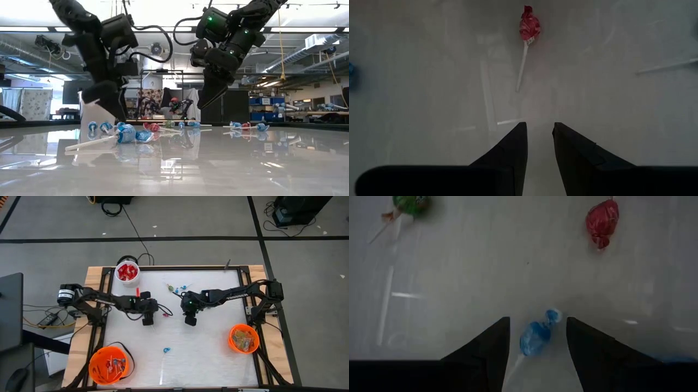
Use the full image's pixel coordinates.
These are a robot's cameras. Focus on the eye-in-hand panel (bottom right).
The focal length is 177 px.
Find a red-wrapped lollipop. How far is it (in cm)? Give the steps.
Location: (601, 222)
Endpoints: (587, 215), (615, 227)
Span in pixels = √((615 − 587)² + (227 − 215)²) = 30 px
Actual span ≈ 2.1 cm
Distance from the camera = focal length × actual span ÷ span in pixels = 177 × 2.1 ÷ 30 = 12.4 cm
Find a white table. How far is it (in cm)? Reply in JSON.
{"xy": [485, 277], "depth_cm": 16.2}
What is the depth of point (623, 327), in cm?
12.7
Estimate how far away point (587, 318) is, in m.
0.134
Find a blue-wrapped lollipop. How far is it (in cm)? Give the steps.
Location: (535, 336)
Endpoints: (524, 355), (553, 308)
Span in pixels = √((553 − 524)² + (355 − 308)²) = 55 px
Actual span ≈ 4.2 cm
Distance from the camera = focal length × actual span ÷ span in pixels = 177 × 4.2 ÷ 55 = 13.5 cm
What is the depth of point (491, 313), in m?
0.158
